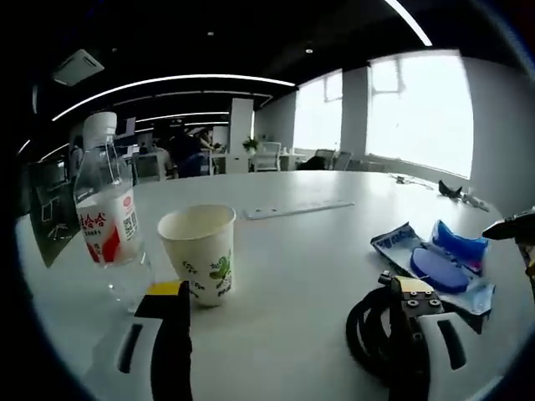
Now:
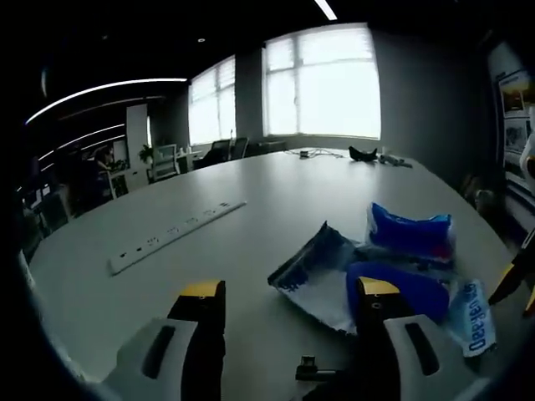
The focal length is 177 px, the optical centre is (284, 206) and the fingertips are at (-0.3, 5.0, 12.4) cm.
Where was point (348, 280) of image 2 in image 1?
[412, 255]
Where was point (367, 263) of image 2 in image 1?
[426, 249]
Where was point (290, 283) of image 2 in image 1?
[382, 245]
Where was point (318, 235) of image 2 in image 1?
[402, 227]
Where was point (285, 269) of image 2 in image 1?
[381, 238]
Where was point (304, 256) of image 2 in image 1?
[392, 235]
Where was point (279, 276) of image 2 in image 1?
[377, 240]
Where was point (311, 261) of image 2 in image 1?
[395, 240]
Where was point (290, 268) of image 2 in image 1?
[383, 238]
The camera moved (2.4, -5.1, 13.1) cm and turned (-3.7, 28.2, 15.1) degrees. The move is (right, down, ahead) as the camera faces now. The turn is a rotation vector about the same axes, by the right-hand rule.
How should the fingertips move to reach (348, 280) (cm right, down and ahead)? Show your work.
In image 1: (412, 255)
Lens distortion: too large to triangulate
Depth ≈ 14.5 cm
Right of the camera ≈ 5.9 cm
Down from the camera ≈ 6.8 cm
Offset = (right, down, depth) − fingertips = (5.9, 6.8, 14.5) − (-0.3, 5.0, 12.4) = (6.2, 1.8, 2.1) cm
If I closed now, would that point be between the fingertips? no
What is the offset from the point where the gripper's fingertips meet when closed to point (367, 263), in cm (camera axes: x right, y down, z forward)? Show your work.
In image 1: (426, 249)
Lens distortion: too large to triangulate
Depth ≈ 16.0 cm
Right of the camera ≈ 8.5 cm
Down from the camera ≈ 5.9 cm
Offset = (right, down, depth) − fingertips = (8.5, 5.9, 16.0) − (-0.3, 5.0, 12.4) = (8.8, 0.9, 3.6) cm
If I closed now, would that point be between the fingertips? no
